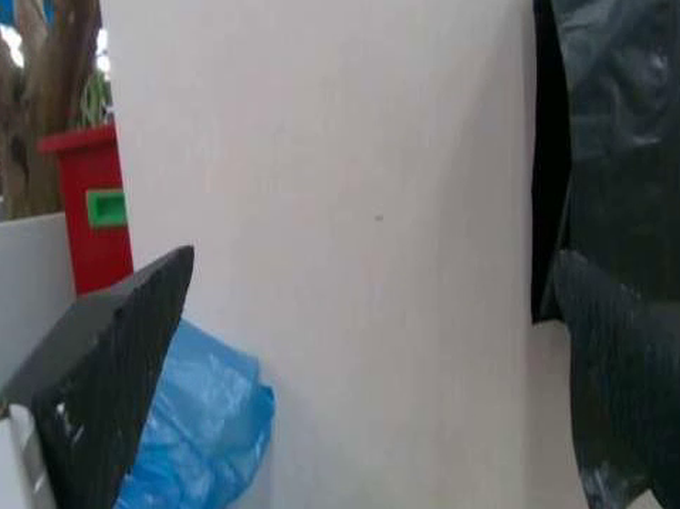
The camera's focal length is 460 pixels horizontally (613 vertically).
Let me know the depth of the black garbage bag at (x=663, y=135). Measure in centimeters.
Approximately 35.6 cm.
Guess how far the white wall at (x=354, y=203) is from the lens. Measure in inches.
Roughly 18.5 in from the viewpoint.
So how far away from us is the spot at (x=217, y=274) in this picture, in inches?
Roughly 19.4 in from the viewpoint.
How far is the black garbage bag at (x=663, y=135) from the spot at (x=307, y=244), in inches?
About 12.5 in.
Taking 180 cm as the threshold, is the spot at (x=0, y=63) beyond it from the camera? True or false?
False
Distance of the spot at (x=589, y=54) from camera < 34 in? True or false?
True
